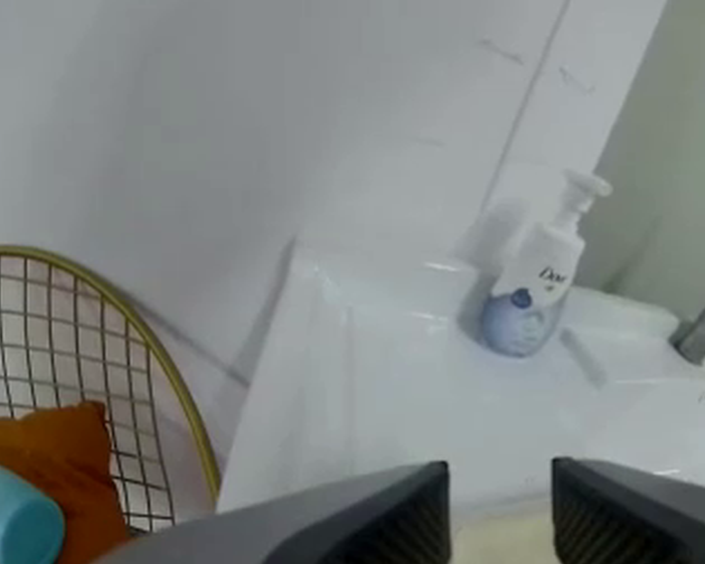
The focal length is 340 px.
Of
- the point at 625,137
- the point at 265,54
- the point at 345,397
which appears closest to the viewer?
the point at 345,397

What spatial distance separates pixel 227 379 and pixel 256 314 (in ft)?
0.325

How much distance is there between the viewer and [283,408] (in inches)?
7.03

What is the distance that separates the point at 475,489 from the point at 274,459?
10.2 cm

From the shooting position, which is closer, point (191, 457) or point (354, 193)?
point (354, 193)

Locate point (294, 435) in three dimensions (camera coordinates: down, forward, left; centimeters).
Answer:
(7.5, 16.7, 3.2)

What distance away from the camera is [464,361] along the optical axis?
253 millimetres

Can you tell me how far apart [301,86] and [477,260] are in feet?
0.730

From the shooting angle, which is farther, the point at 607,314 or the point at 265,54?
the point at 607,314

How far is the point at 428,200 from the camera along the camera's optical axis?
0.300m

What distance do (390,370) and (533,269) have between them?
13.5 centimetres

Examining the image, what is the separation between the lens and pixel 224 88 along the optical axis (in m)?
0.277

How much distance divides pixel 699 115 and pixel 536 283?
475 mm

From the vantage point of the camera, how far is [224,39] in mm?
259

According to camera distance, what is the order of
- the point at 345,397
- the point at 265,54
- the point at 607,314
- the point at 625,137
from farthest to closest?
the point at 625,137, the point at 607,314, the point at 265,54, the point at 345,397

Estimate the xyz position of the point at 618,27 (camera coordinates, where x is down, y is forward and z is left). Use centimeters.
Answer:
(-24.5, 20.0, -21.4)

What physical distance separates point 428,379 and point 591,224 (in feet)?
1.307

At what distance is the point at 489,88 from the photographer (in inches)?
9.83

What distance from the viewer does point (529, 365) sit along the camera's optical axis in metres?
0.260

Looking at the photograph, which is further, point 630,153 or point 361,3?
point 630,153

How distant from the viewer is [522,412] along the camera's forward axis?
21.0 centimetres

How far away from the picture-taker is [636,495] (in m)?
0.047

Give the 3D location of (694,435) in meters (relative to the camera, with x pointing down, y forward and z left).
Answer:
(0.214, 0.265, -0.437)
